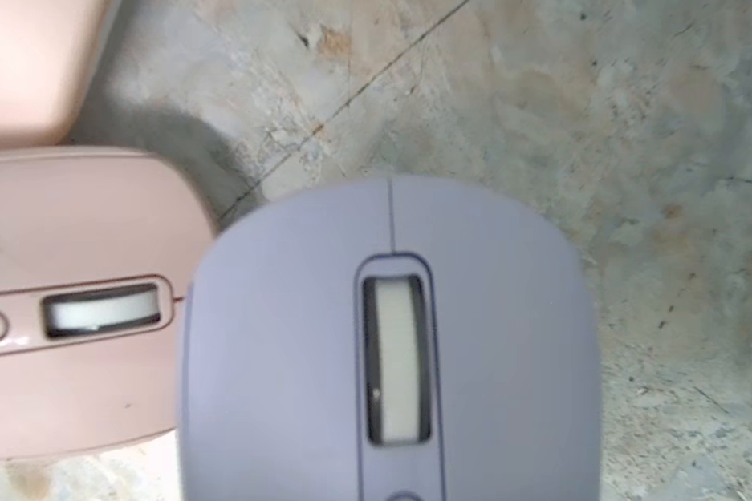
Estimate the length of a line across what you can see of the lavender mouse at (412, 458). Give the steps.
Actual size ≈ 5.7 cm
Endpoints: (180, 458), (599, 458)
Size in the image = 599 - 180 = 419 px
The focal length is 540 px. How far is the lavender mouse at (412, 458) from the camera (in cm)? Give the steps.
Distance from the camera = focal length × actual size / size in the image = 540 × 5.7 / 419 = 7.3 cm
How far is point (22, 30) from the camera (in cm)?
10.5
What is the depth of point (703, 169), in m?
0.139
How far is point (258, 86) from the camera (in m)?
0.127
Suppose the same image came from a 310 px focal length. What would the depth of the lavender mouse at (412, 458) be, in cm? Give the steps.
Distance from the camera = focal length × actual size / size in the image = 310 × 5.7 / 419 = 4.2 cm
